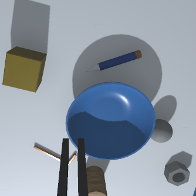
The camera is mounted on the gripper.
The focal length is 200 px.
Looking at this photo, what's the depth of the cylinder at [96, 188]?
(A) 769 mm
(B) 352 mm
(C) 1679 mm
B
Is the bowl at [111, 120] positioned to the left or right of the gripper in this frame?
(A) left
(B) right
B
Estimate how far from the lens the nut at [178, 176] is.
(A) 828 mm
(B) 399 mm
B
Lining up with the hex key at [54, 155] — what's the left/right and up/down move for the gripper?
(A) 40 mm left / 184 mm up
(B) 40 mm left / 184 mm down
(C) 40 mm right / 184 mm down
(D) 40 mm right / 184 mm up
B
